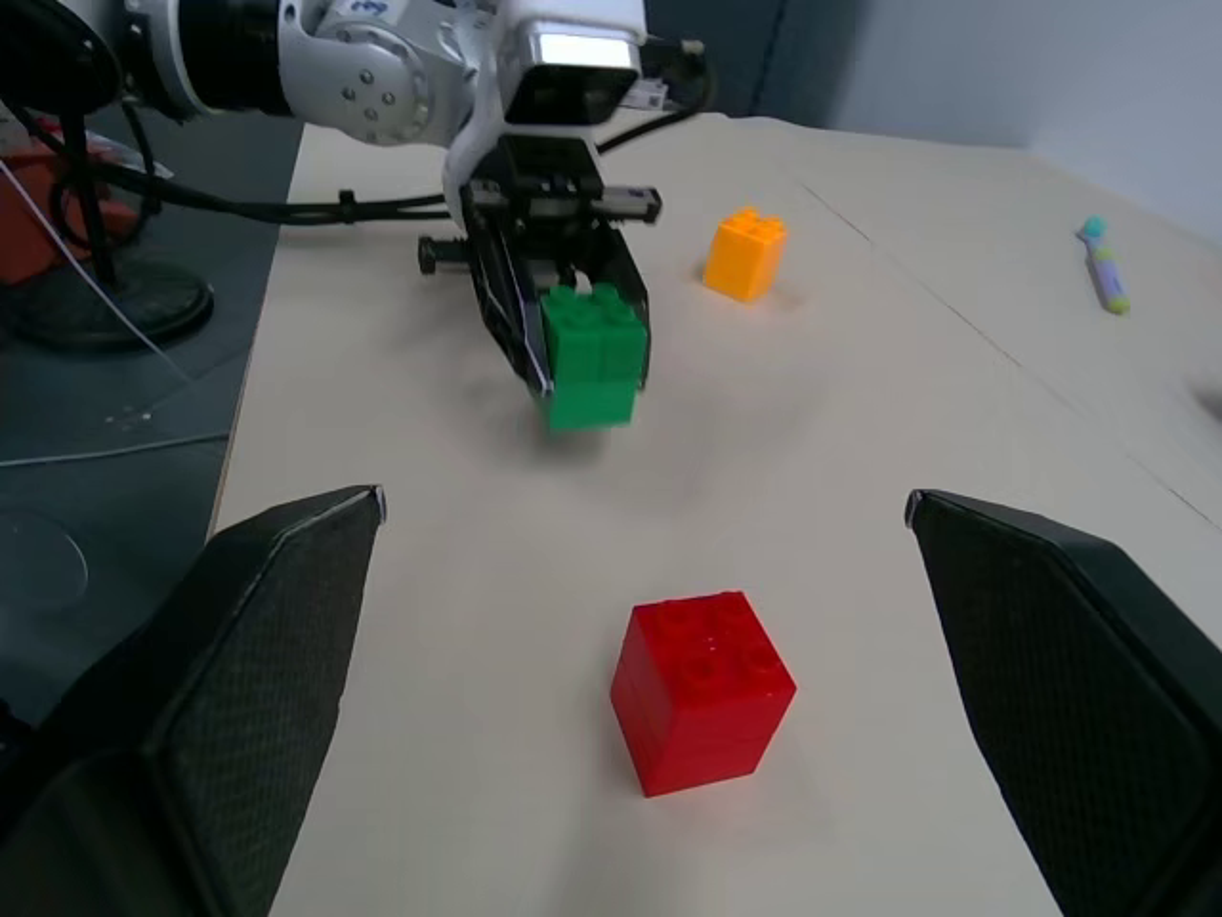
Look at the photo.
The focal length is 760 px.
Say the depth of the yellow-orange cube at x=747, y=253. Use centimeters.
about 41 cm
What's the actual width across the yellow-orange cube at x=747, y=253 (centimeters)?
about 4 cm
